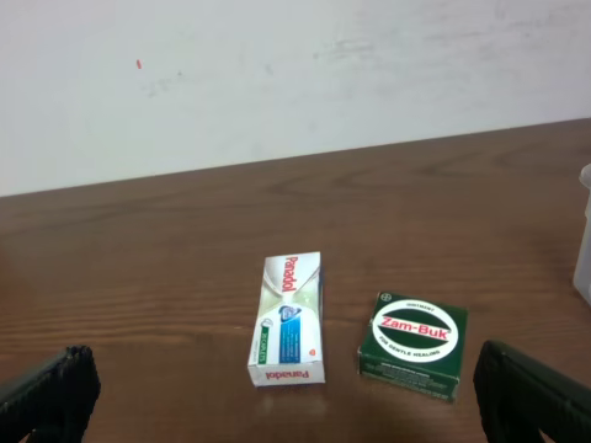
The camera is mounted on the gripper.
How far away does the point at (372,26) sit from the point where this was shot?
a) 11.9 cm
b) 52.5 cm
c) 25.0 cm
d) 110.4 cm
b
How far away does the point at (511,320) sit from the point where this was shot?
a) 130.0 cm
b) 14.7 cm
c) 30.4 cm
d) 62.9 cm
c
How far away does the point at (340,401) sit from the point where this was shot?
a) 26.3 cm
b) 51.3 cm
a
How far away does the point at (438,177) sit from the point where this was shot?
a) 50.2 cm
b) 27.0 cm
a
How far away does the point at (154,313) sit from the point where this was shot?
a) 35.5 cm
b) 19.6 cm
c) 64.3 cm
a
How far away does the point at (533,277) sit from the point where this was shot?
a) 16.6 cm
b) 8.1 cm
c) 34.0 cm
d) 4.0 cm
c
